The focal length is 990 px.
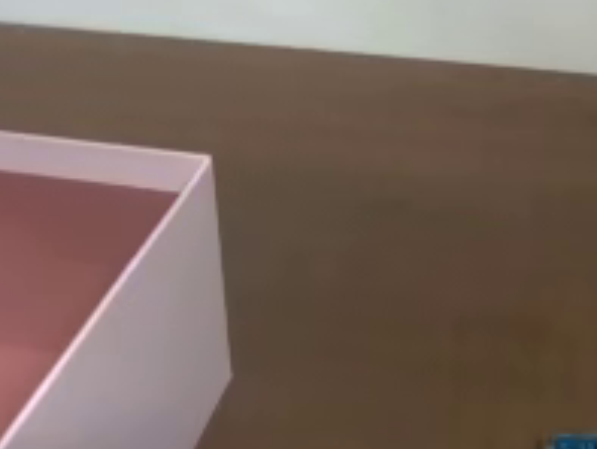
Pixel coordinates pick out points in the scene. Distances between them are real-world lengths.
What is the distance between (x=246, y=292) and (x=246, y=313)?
0.57 inches

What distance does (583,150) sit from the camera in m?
0.52

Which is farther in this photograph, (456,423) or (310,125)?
(310,125)

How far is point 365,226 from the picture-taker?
463mm

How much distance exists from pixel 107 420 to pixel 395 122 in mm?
320

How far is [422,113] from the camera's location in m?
0.56

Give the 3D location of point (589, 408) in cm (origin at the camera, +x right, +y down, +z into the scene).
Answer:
(10.7, 6.8, 35.1)

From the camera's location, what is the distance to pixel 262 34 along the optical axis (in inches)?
25.69

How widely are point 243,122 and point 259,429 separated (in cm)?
24.2

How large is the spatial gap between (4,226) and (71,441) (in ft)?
0.43

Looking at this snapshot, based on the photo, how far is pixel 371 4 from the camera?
0.62m

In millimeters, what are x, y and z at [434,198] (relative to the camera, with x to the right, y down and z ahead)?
(68, -13, 482)

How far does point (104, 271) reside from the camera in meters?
0.36

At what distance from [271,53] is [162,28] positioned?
0.260 feet

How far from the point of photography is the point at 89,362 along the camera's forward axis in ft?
0.84

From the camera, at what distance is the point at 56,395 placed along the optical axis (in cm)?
24.1

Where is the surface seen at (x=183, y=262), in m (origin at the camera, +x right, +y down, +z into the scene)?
(-0.033, 0.011, 0.314)

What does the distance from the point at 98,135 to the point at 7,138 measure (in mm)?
209

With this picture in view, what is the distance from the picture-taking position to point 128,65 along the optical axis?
628 mm
